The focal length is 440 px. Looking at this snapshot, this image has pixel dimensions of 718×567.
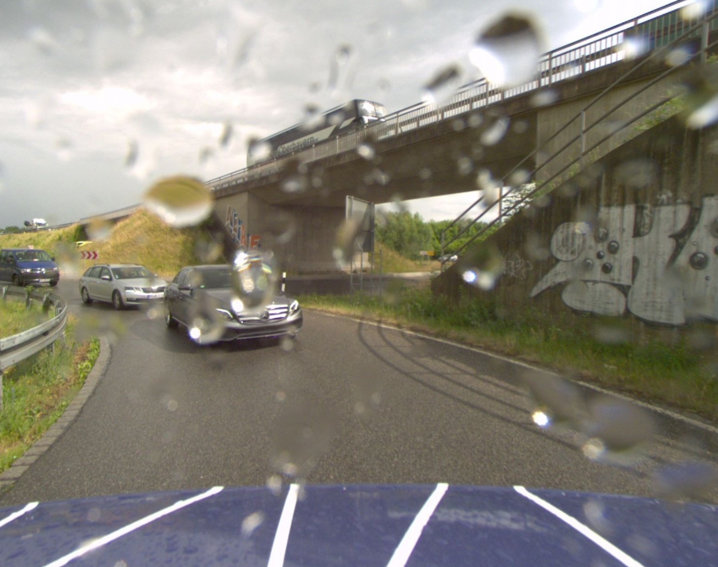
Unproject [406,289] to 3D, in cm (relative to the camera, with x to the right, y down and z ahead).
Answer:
(135, 17, 1425)

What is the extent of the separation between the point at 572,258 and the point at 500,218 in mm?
2107

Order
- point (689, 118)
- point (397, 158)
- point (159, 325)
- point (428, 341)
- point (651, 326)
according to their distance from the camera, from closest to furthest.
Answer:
point (689, 118) < point (651, 326) < point (428, 341) < point (159, 325) < point (397, 158)

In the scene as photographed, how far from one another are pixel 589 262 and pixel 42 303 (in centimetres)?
1245

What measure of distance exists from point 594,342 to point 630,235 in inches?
72.5

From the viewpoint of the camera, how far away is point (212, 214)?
31187 millimetres

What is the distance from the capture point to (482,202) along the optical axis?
10.7m

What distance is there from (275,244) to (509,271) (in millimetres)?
24132

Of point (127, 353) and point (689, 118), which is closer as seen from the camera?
point (689, 118)

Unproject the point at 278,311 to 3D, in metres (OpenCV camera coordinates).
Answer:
(-1.42, 0.47, 7.36)

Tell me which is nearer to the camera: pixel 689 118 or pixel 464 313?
pixel 689 118

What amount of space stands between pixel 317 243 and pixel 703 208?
28908 millimetres

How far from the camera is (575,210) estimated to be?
27.9 feet

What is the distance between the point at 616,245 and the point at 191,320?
24.2 ft

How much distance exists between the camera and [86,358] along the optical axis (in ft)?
24.2

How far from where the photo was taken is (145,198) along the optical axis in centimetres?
4153

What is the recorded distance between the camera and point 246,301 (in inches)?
293

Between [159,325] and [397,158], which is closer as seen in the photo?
[159,325]

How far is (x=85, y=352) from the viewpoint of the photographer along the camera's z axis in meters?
7.94

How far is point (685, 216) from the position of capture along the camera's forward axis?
6.92 m

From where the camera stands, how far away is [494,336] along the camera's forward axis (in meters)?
8.98

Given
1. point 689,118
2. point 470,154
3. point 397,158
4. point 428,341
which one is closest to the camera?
point 689,118

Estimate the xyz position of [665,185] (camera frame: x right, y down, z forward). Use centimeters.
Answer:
(437, -146, 709)
